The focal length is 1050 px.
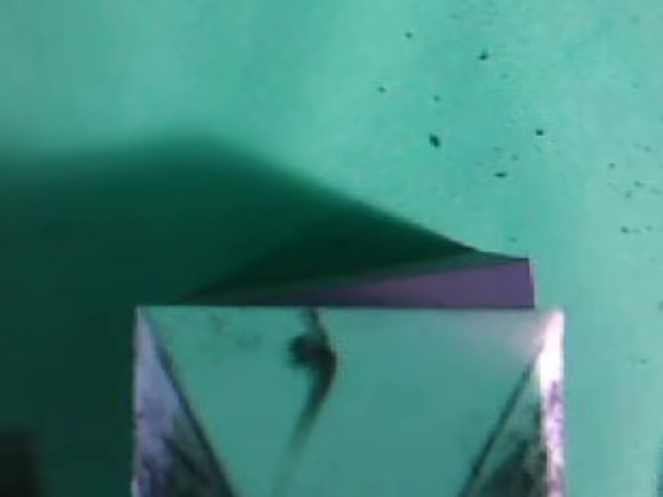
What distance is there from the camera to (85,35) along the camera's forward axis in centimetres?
21.8

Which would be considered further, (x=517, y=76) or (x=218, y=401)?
(x=517, y=76)

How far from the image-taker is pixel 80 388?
219mm

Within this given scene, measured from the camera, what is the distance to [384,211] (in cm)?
21.7

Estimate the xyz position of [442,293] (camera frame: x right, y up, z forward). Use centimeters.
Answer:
(1.6, -0.7, 15.3)

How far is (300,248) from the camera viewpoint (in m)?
0.22

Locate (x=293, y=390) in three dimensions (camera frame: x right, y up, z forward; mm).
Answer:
(-5, -18, 133)

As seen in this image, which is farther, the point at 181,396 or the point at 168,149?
the point at 168,149

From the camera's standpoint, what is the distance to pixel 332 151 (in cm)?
21.8

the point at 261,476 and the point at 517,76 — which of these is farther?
the point at 517,76

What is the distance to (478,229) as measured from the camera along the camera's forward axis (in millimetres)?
217

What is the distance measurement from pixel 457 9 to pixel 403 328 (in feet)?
0.34

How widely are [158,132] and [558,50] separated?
0.09 m

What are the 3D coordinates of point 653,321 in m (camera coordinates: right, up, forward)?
(0.066, -0.015, 0.217)

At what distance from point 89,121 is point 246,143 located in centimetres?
3.3

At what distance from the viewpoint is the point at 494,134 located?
21.7 cm

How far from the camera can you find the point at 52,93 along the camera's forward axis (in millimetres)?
218

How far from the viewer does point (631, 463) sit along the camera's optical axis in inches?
8.57

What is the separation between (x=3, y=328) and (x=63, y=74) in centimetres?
5.3

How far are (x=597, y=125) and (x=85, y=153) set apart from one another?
0.348 ft
